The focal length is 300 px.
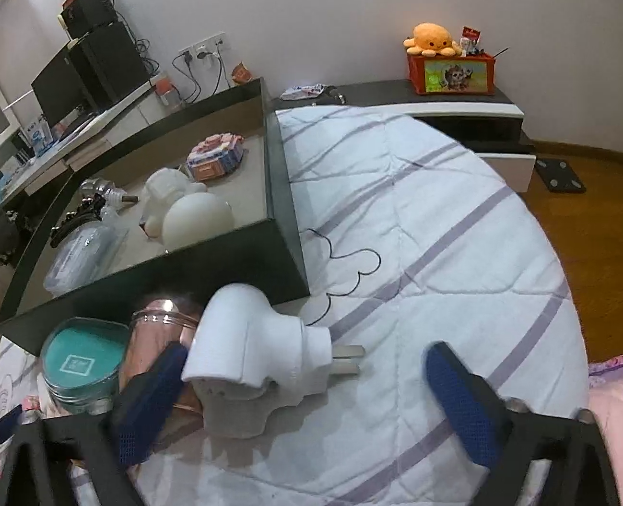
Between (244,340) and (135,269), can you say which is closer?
(244,340)

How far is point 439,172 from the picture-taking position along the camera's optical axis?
0.181 metres

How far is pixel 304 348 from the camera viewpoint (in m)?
0.102

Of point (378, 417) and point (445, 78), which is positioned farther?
point (445, 78)

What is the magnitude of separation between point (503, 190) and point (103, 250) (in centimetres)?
30.6

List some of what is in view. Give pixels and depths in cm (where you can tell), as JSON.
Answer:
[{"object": "tray", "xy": [282, 202]}, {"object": "pink brick model", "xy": [215, 155], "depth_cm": 23.1}, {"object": "teal case", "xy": [81, 361], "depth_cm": 10.2}, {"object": "pink metallic jar", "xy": [152, 336], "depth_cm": 11.1}, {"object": "low cabinet", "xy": [470, 121], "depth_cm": 82.3}, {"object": "white plug adapter", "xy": [254, 357], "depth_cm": 9.0}]

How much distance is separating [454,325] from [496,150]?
1006 mm

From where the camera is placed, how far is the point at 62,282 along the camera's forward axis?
0.172m

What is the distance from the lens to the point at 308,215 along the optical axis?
0.185 m

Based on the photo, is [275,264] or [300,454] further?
[275,264]

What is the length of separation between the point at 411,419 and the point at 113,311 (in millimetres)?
154

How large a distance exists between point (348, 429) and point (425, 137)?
20.9 cm

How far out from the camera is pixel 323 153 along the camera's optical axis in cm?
22.5

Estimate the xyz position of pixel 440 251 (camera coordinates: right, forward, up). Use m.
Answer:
(0.067, 0.144, 0.001)

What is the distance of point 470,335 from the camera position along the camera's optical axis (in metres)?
0.113

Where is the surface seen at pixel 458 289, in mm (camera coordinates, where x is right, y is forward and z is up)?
(70, 128, -17)

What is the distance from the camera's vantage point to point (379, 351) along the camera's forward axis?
0.121 metres

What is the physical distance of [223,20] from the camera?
0.913 metres
